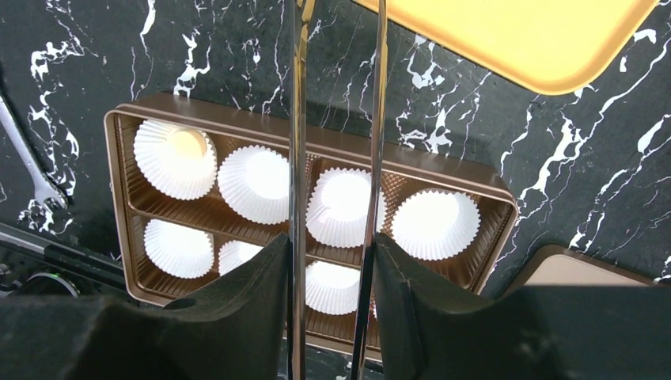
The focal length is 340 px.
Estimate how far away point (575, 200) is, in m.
0.297
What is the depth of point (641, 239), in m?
0.305
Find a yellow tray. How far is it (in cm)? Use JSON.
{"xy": [548, 43], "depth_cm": 24.5}
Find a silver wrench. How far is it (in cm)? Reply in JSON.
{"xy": [50, 194], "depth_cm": 37.0}
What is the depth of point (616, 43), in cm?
23.3
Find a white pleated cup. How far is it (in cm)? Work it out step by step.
Location: (437, 218)
Edge pixels: (393, 218), (477, 232)
Size in the image = sqrt((477 - 393)**2 + (232 - 218)**2) = 85 px
Actual size ~ 7.1 cm
Depth = focal length * actual size / size in the image = 340 * 7.1 / 85 = 28.4 cm
